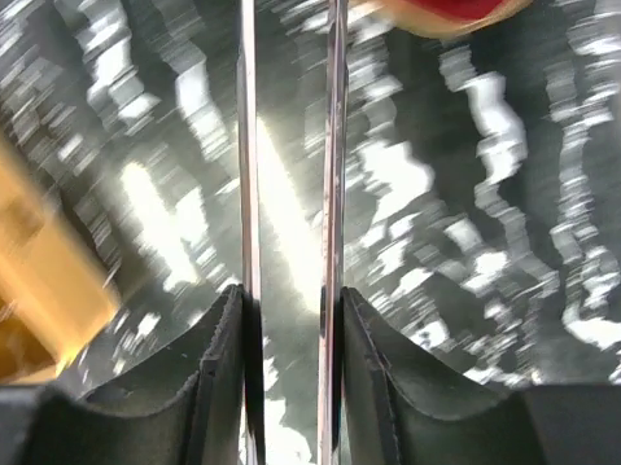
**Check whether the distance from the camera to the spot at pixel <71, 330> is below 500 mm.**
yes

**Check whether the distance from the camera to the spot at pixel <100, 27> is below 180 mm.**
no

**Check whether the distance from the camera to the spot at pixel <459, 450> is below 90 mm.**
yes

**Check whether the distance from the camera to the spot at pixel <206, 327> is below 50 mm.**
no

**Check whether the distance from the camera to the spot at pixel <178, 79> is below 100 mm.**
no

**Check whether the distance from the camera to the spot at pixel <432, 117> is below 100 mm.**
no

